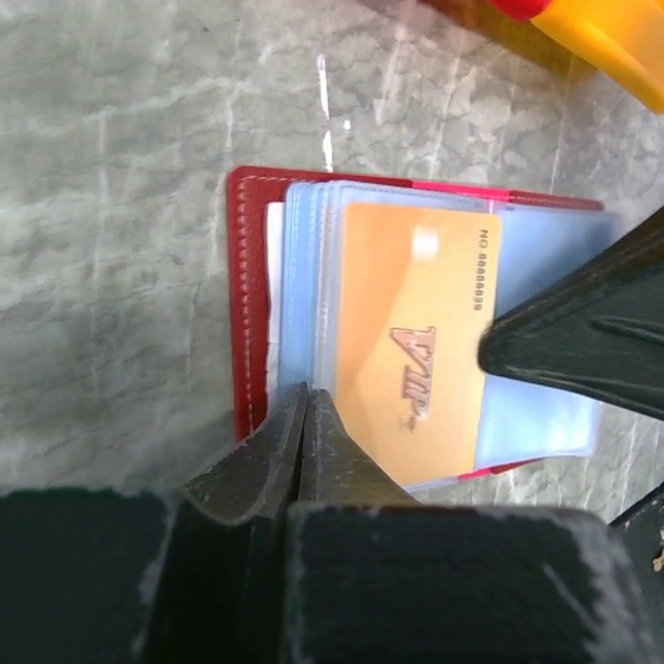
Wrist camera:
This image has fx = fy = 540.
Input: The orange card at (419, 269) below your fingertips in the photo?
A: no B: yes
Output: A
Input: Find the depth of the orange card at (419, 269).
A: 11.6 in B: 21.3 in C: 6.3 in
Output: C
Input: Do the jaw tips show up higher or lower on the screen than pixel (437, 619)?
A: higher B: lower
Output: A
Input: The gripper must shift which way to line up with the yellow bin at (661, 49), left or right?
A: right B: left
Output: A
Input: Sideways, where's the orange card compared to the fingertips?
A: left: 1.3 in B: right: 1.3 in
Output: B
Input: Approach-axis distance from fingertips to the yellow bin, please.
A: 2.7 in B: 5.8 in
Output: B
